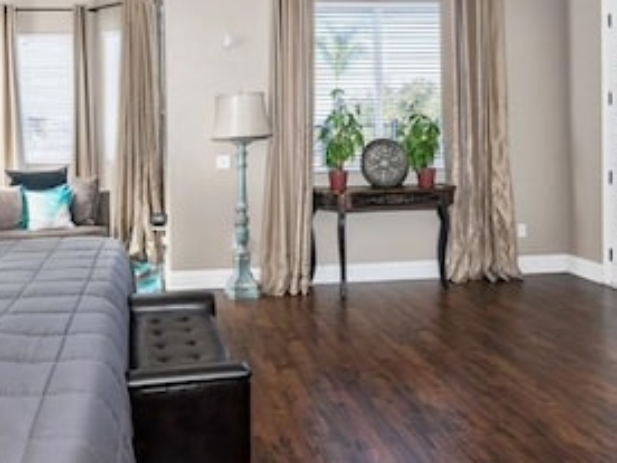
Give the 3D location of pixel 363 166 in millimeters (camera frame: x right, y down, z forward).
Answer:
(434, -542, 6096)

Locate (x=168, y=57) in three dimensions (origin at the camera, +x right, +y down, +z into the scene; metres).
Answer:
(-1.14, -1.42, 5.81)

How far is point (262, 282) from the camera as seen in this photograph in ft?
19.7

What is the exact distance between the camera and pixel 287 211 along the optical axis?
597cm

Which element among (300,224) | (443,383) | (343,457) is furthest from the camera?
(300,224)

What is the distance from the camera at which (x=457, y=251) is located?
6390 millimetres

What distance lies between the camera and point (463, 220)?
638 cm

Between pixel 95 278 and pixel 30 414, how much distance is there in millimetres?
1458

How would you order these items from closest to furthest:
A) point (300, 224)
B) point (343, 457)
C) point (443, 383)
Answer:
point (343, 457) → point (443, 383) → point (300, 224)

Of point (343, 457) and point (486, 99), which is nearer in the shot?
point (343, 457)

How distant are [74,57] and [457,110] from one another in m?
3.92

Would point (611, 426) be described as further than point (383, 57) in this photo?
No

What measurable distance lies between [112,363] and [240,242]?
351 centimetres

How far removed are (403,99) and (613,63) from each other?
1626mm

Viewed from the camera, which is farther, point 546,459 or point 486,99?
point 486,99

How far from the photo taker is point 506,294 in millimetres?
5946

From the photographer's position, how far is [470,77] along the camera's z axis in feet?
20.5

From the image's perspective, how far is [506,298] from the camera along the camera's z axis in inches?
228

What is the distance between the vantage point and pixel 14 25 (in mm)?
7326

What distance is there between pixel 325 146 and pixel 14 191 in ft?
9.01

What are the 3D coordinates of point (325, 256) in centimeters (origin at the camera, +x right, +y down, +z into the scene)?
(12, 19, 628)

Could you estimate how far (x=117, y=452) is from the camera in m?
1.80

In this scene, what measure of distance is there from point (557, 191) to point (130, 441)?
17.3 ft
